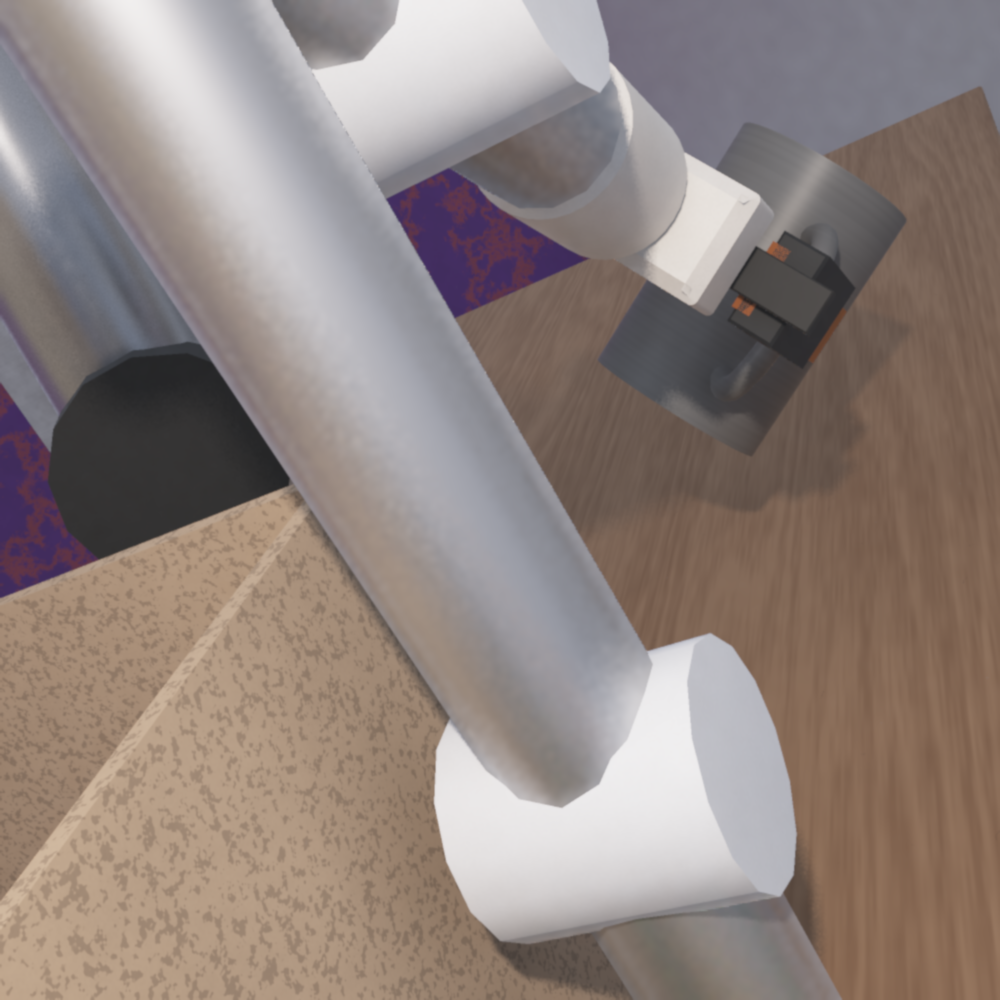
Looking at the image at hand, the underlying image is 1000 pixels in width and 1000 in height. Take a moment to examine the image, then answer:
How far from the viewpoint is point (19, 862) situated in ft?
1.42

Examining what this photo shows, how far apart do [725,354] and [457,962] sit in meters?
0.29

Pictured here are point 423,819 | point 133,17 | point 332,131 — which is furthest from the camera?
point 423,819

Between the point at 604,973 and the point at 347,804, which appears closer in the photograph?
the point at 347,804

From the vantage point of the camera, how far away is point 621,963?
0.29m

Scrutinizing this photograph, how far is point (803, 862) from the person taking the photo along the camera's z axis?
0.46 meters

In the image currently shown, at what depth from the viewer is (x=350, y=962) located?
27.2 centimetres

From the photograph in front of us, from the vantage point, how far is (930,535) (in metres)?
0.59

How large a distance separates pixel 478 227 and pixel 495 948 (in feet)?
12.96

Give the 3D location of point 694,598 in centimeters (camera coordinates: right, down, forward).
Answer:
(9.5, 4.8, 64.9)

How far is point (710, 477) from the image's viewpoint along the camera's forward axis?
0.76 metres

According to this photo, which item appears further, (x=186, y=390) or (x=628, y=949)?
(x=186, y=390)

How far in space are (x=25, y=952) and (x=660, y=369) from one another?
1.241 feet

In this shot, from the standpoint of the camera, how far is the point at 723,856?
9.97 inches

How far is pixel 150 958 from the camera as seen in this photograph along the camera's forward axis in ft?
0.74

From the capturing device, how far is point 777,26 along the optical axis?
11.881 feet

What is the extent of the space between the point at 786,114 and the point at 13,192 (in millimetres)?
3520

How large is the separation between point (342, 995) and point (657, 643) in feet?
1.25

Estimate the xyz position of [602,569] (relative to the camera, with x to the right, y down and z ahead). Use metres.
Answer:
(0.056, 0.038, 0.725)

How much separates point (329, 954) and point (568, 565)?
0.306 feet

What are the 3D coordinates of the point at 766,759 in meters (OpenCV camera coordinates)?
(0.058, 0.056, 0.288)

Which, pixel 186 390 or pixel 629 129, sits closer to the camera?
pixel 629 129

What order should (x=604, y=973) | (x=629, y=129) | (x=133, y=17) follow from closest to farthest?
1. (x=133, y=17)
2. (x=629, y=129)
3. (x=604, y=973)
